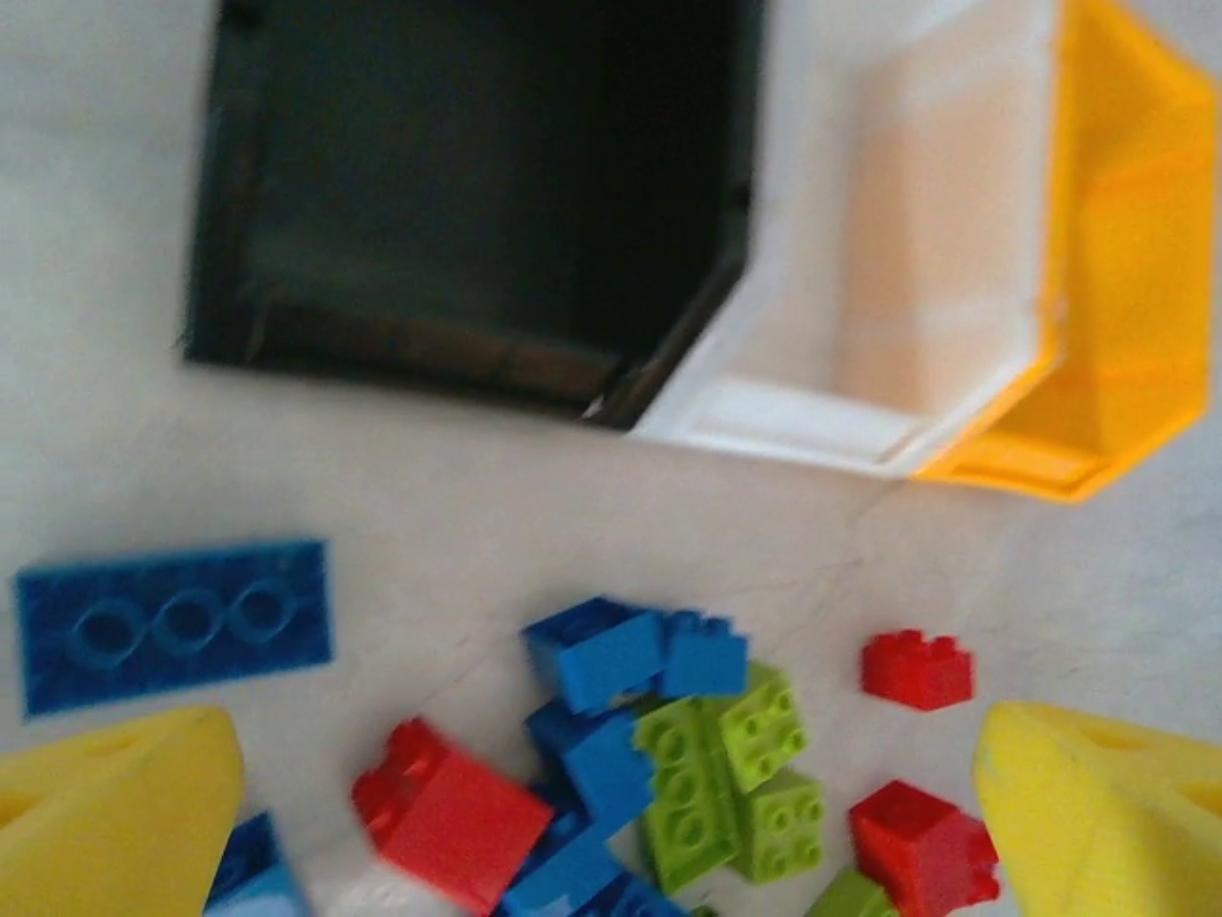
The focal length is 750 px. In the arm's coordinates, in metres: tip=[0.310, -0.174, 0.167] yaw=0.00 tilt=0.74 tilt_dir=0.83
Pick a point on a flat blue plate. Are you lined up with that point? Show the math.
Flat blue plate: at (172, 621)
Going straight down, the gripper lands at: (340, 614)
Gap right in the image ≈ -0.042 m
Gap up in the image ≈ 0.003 m
Image right, in the arm's axes = (cos(yaw), sin(yaw)) = (cos(0.00), sin(0.00)) = (1.000, 0.000)
Image up, in the arm's axes = (-sin(yaw), cos(yaw)) = (0.000, 1.000)
Move = gap right × image right + gap up × image up = -0.042 × (1.000, 0.000) + 0.003 × (0.000, 1.000) = (-0.042, 0.003) m
Goal = tip + move = (0.310, -0.174) + (-0.042, 0.003) = (0.268, -0.171) m
Length of the move = √((-0.042)² + 0.003²) = 0.042 m
Lined up (within 0.02 m)? 0.042 ≥ 0.02, so no
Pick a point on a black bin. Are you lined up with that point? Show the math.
Black bin: at (478, 191)
Going straight down, the gripper lands at: (340, 614)
Gap right in the image ≈ 0.037 m
Gap up in the image ≈ 0.127 m
Image right, in the arm's axes = (cos(yaw), sin(yaw)) = (cos(0.00), sin(0.00)) = (1.000, 0.000)
Image up, in the arm's axes = (-sin(yaw), cos(yaw)) = (0.000, 1.000)
Move = gap right × image right + gap up × image up = 0.037 × (1.000, 0.000) + 0.127 × (0.000, 1.000) = (0.037, 0.127) m
Goal = tip + move = (0.310, -0.174) + (0.037, 0.127) = (0.347, -0.047) m
Length of the move = √(0.037² + 0.127²) = 0.132 m
Lined up (within 0.02 m)? 0.132 ≥ 0.02, so no
